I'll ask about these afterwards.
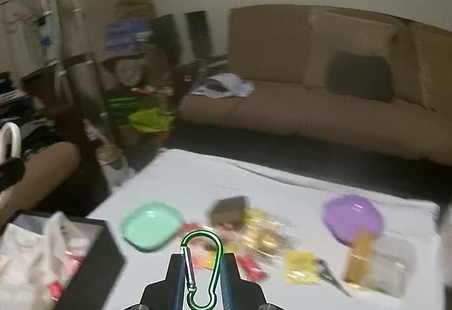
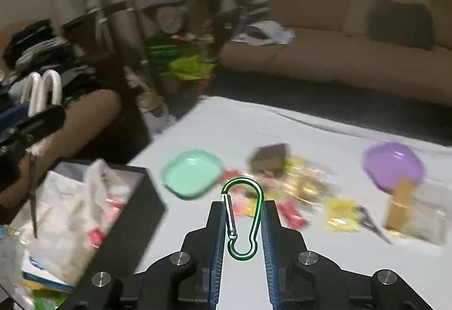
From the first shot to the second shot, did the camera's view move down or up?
Down
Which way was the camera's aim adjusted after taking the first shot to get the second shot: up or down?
Down
